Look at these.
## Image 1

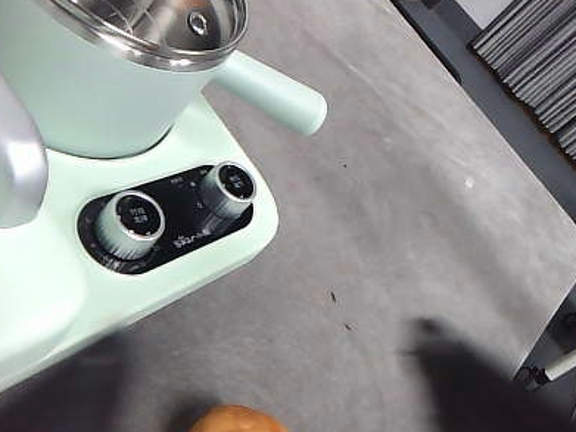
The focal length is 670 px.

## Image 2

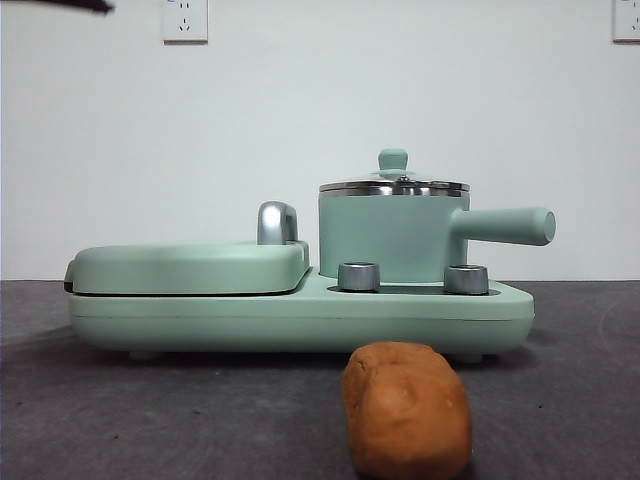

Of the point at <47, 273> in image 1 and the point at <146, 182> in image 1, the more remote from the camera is the point at <146, 182> in image 1.
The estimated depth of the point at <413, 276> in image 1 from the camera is 62.3 cm.
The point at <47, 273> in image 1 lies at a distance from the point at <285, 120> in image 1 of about 20.5 cm.
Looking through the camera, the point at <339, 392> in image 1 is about 48.7 cm away.
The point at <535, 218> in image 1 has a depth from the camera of 85.5 cm.
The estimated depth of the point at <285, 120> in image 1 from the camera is 44.7 cm.
